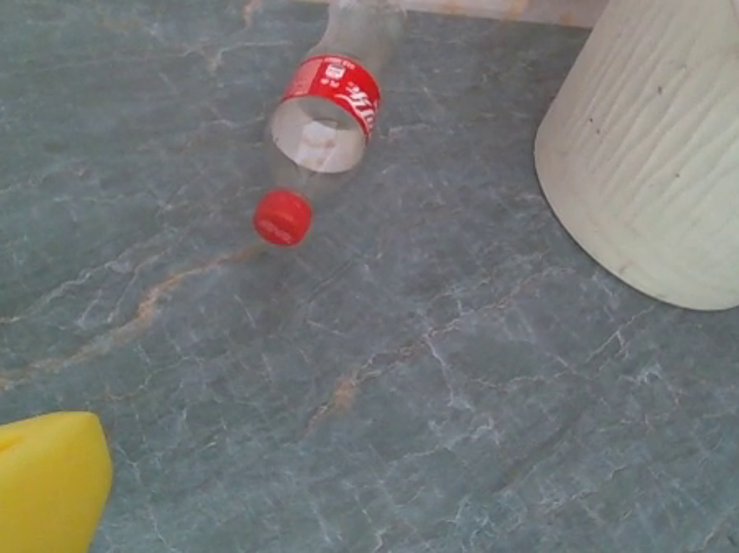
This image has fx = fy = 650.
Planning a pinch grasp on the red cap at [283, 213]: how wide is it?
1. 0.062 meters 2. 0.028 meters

2

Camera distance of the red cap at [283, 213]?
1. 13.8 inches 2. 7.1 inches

1

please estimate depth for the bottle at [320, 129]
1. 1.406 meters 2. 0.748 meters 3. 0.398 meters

3

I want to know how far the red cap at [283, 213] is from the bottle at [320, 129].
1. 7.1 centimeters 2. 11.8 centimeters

1

